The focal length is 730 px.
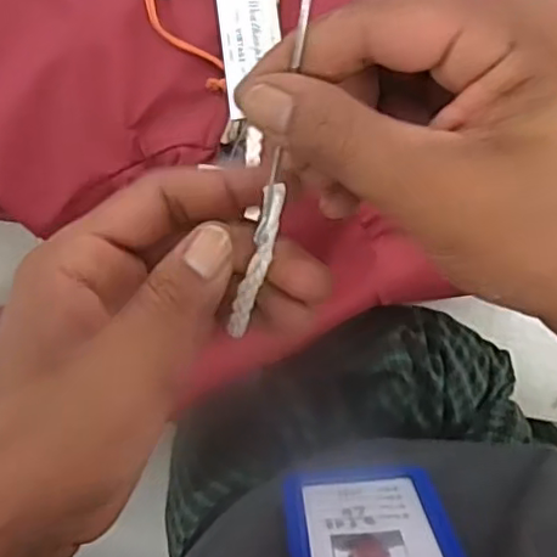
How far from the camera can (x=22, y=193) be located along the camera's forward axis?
15.48 inches

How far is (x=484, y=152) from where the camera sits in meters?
0.179

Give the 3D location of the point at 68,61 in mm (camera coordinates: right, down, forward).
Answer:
(-113, -118, 382)

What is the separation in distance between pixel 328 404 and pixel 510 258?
282 mm

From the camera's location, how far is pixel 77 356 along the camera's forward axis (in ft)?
0.699

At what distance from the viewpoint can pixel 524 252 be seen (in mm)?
181

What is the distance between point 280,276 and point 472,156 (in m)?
0.085

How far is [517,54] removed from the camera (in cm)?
17.3

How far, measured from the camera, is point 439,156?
18.2 centimetres

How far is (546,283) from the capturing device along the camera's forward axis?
7.22 inches

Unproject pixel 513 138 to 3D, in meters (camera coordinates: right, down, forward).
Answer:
(0.058, -0.035, 0.175)

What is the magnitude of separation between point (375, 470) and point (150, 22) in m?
0.262

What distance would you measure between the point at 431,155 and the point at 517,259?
3.4cm

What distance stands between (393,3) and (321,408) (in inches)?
12.10

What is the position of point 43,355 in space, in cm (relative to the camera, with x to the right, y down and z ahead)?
(-6.8, 2.1, 21.4)

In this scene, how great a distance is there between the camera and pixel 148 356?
214mm

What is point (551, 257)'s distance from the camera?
0.589 ft

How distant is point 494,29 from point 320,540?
8.87 inches
